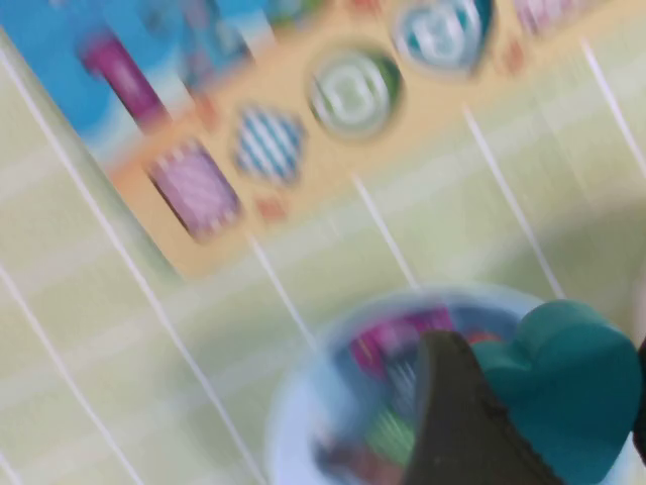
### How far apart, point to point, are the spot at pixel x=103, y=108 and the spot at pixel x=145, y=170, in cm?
It comes to 2.8 cm.

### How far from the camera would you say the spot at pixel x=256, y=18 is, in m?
Approximately 0.227 m.

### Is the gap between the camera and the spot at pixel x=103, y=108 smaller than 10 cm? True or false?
false

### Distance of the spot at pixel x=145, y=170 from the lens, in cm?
That's 23.9 cm.

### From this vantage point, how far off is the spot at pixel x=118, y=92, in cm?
Depth: 23.5 cm.

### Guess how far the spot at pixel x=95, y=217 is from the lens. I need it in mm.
Estimated at 247 mm.

